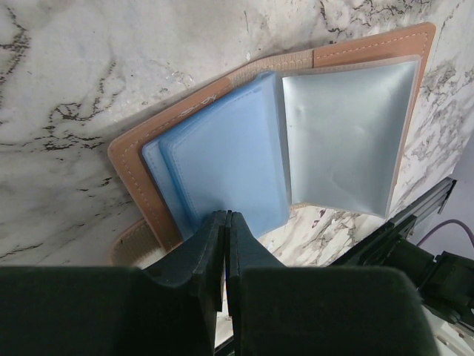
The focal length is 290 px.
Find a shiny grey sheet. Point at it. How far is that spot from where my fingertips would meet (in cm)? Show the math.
Where the fingertips would meet: pixel (226, 218), depth ≈ 14.9 cm
Shiny grey sheet: pixel (346, 116), depth ≈ 13.6 cm
Ahead = object depth − fingertip depth = 13.6 − 14.9 = -1.3 cm
Right of the fingertips ≈ 5.7 cm
Down from the fingertips ≈ -4.9 cm
Straight-line distance = √(ahead² + right² + down²) = √((-1.3)² + 5.7² + (-4.9)²) = 7.6 cm
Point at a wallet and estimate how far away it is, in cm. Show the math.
Pixel: (339, 81)
Edge pixels: (123, 181), (408, 118)
Size in pixels = √((408 − 123)² + (181 − 118)²) = 292 px
True size ≈ 12.3 cm
Distance from the camera = focal length × true size / size in pixels = 290 × 12.3 / 292 = 12.2 cm
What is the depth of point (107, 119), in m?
0.100
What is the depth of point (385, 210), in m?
0.158
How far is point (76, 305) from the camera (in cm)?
3.2
